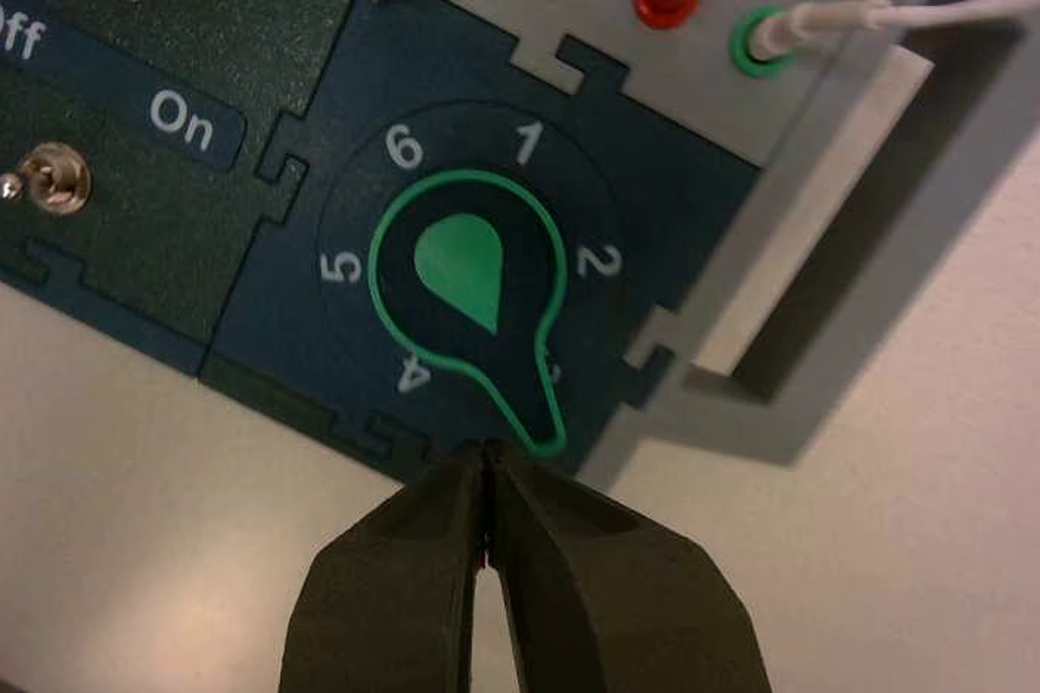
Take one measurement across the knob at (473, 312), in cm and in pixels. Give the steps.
Real size ~ 3.9 cm
Opposite edges: (374, 311), (559, 313)
Apparent size = sqrt((559 - 374)**2 + (313 - 311)**2) = 185 px
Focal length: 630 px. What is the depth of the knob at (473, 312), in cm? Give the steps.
Distance from the camera = focal length * real size / apparent size = 630 * 3.9 / 185 = 13.3 cm
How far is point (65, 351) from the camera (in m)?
0.26
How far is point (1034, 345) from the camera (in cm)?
21.8
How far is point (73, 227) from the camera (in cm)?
15.6
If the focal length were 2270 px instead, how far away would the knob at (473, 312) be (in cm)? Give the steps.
Distance from the camera = focal length * real size / apparent size = 2270 * 3.9 / 185 = 47.9 cm
